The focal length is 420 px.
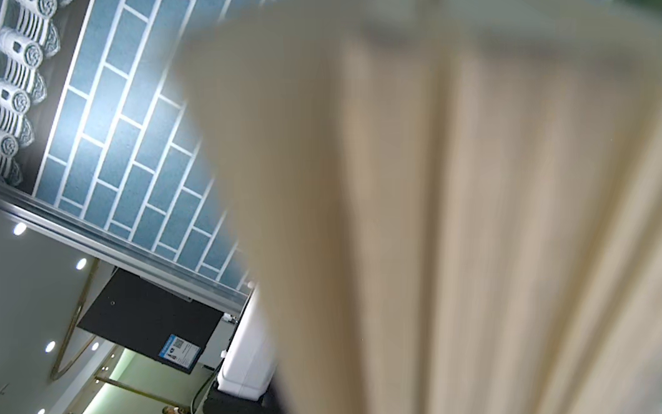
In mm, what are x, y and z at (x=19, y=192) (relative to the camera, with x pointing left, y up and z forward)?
(497, 23, 850)

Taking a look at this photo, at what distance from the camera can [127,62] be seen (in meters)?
0.736

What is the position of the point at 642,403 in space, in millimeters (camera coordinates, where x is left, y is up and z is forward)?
(-39, -23, 46)

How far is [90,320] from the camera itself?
3.112ft

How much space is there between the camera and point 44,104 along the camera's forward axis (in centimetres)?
78.0

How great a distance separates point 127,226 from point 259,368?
0.493 metres

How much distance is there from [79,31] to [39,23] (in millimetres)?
50

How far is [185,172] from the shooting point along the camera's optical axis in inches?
31.51

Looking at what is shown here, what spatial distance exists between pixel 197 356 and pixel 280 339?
3.308 ft

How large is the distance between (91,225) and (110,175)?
0.106 metres

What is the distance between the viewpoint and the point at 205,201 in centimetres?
81.8

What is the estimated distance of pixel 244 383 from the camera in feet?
1.554

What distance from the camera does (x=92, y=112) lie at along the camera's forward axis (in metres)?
0.776

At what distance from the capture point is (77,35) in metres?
0.729

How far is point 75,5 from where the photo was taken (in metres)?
0.711

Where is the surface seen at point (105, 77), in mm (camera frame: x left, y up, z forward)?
(328, 184, 750)
